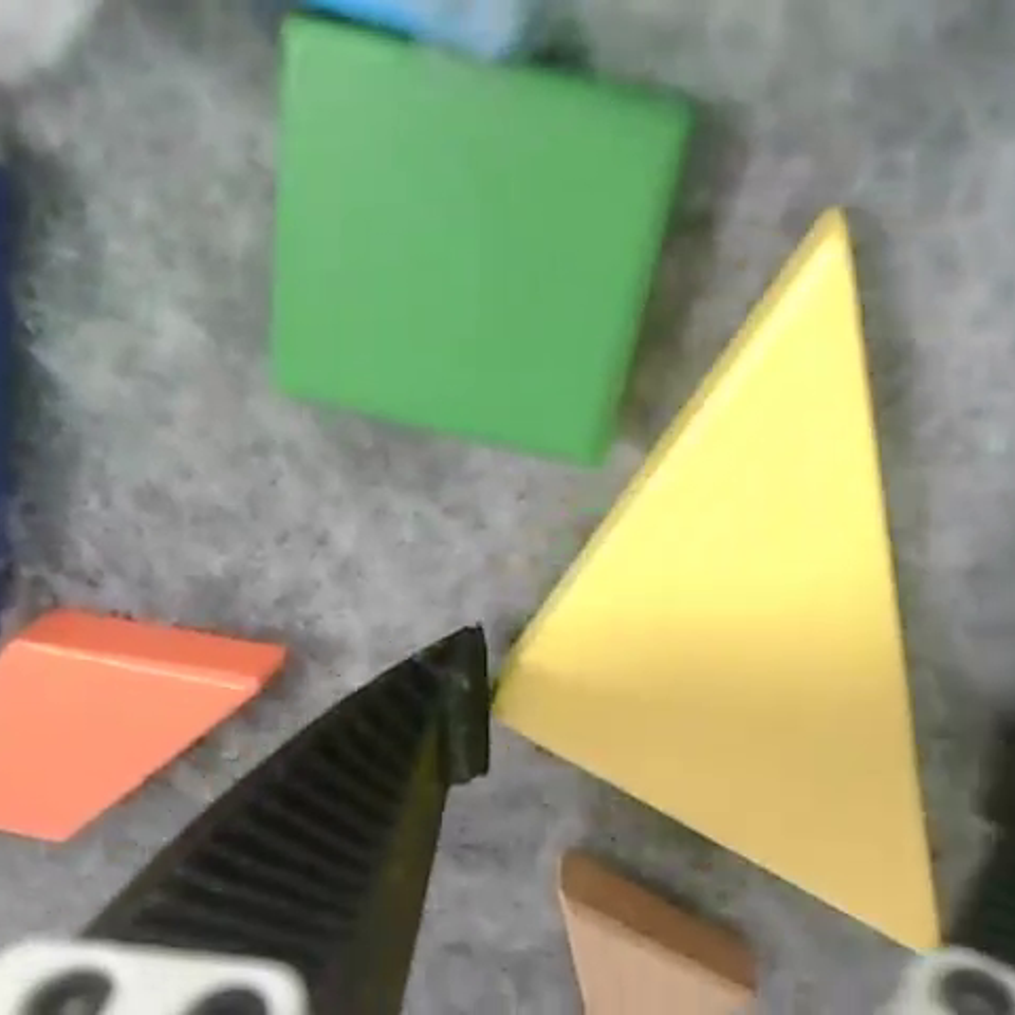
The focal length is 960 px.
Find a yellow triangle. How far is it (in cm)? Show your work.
Pixel: (755, 614)
Edge pixels: (527, 624), (894, 577)
Span in the image = sqrt((894 - 527)^2 + (624 - 577)^2) = 370 px
Actual span: about 4.1 cm
Depth = focal length * actual span / span in the image = 960 * 4.1 / 370 = 10.6 cm
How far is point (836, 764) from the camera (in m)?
0.113
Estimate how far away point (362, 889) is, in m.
0.085
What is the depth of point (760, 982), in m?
0.141
